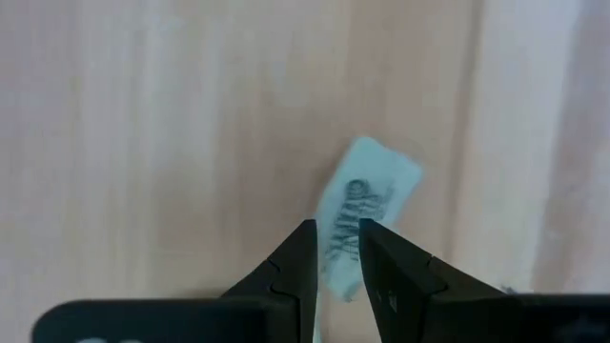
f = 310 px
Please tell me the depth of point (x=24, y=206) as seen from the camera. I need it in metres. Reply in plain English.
Point (x=24, y=206) lies at roughly 0.107 m from the camera.
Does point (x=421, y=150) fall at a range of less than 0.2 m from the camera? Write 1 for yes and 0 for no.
1
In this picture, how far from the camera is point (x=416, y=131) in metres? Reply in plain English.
In this image, the depth of point (x=416, y=131) is roughly 0.125 m.
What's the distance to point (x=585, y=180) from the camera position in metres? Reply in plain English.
The distance from the camera to point (x=585, y=180) comes out to 0.140 m.
